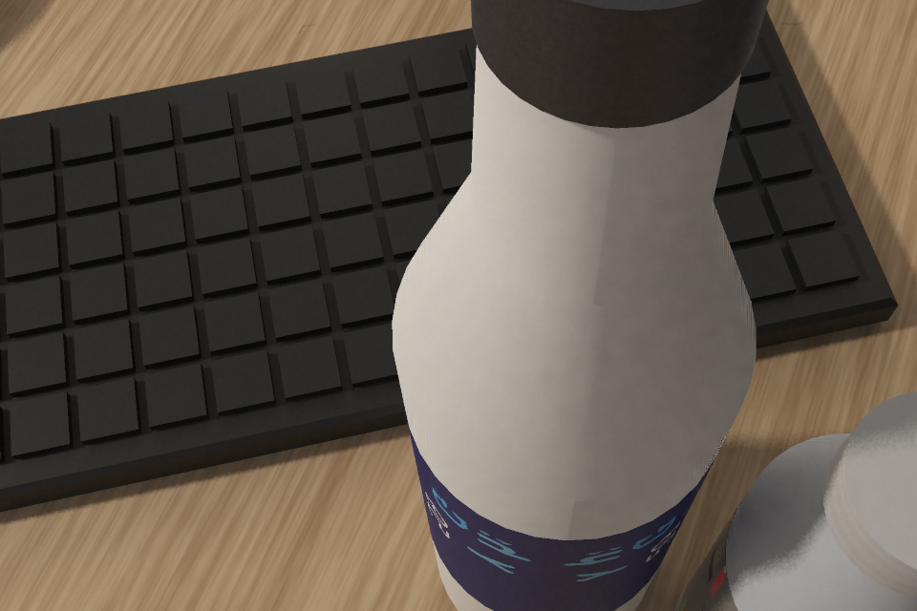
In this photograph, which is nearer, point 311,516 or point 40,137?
point 311,516

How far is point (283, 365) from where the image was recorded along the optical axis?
31.7 centimetres

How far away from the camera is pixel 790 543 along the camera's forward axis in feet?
0.642

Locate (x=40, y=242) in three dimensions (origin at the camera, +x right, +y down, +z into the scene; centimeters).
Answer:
(-12.6, -1.9, 33.8)

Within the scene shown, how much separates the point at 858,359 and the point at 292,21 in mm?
221

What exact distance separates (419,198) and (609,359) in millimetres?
199

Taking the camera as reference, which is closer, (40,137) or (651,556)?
(651,556)

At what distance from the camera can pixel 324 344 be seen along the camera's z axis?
0.319 meters

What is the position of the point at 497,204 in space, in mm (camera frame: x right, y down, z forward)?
(5, -12, 135)

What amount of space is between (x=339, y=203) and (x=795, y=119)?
145 mm

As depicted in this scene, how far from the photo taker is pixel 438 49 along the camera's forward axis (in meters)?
0.366

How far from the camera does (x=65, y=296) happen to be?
333 mm

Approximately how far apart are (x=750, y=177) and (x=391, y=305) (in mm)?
116

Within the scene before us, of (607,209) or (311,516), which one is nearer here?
(607,209)

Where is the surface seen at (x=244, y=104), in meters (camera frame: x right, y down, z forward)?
(-0.069, -0.064, 0.359)

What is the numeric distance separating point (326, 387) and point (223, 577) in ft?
0.193

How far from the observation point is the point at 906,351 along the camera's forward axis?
1.085 ft

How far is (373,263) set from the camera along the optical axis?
334mm

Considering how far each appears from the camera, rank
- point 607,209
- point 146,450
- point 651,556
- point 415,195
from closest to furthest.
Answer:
point 607,209, point 651,556, point 146,450, point 415,195

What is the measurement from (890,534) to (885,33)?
0.263 metres

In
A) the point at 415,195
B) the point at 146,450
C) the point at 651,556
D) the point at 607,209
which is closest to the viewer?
the point at 607,209

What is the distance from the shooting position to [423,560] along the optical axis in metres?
0.308

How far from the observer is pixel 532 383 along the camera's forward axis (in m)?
0.156
